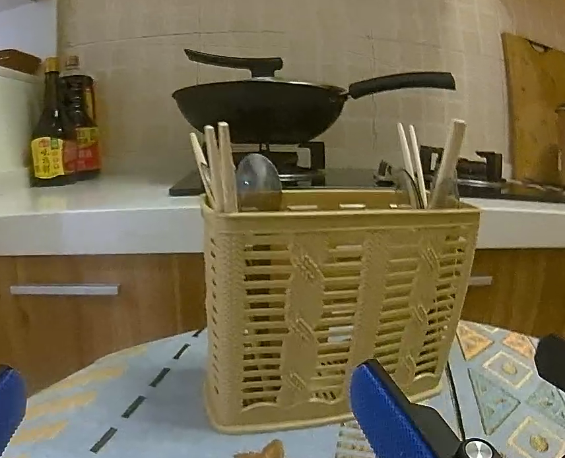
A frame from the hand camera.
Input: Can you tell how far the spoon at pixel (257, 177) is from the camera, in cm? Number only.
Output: 27.2
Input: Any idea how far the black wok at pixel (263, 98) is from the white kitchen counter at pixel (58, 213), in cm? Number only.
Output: 34.5
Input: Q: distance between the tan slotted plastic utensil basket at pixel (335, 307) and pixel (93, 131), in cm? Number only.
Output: 77.4
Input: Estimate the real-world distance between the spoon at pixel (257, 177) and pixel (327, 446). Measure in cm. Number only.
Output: 18.3
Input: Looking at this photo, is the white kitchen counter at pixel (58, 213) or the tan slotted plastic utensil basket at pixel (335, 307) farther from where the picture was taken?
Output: white kitchen counter
